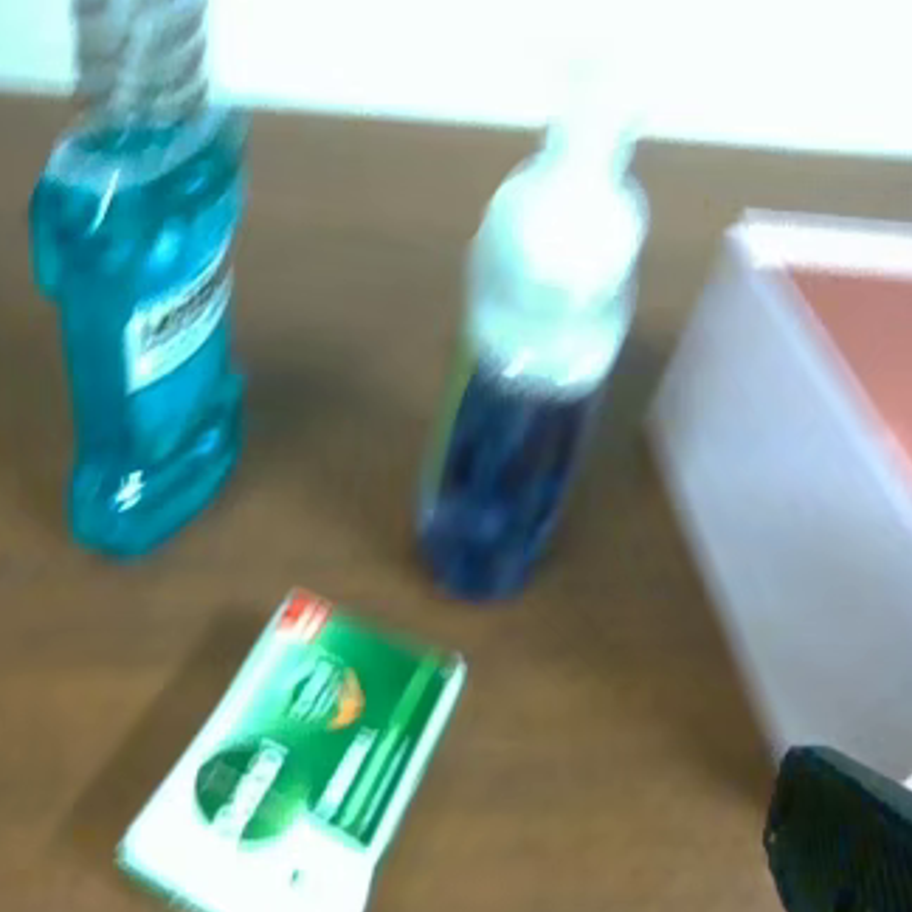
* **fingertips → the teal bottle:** 17.9 cm
